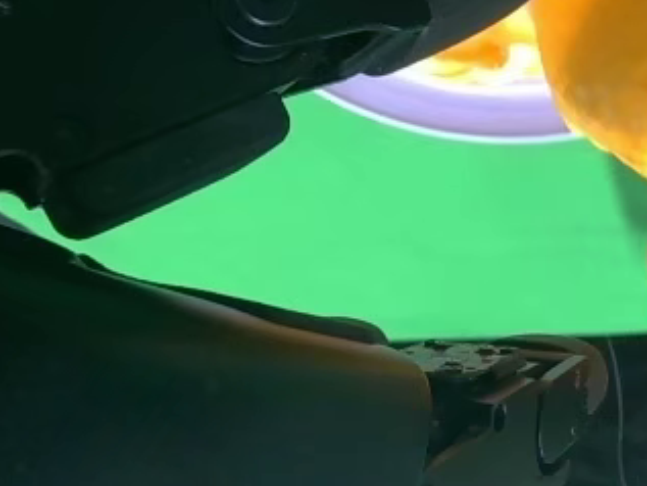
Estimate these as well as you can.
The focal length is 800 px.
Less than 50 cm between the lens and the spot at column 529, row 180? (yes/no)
yes

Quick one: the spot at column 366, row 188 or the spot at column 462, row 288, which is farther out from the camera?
The spot at column 462, row 288 lies farther out.

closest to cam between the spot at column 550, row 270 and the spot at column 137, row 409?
The spot at column 137, row 409 sits closer.

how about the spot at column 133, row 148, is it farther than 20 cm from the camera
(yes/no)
no

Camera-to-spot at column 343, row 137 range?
The depth is 36.8 cm.

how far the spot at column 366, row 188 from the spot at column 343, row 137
My estimate is 4.4 cm.

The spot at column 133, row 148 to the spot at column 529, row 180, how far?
approx 32.0 cm

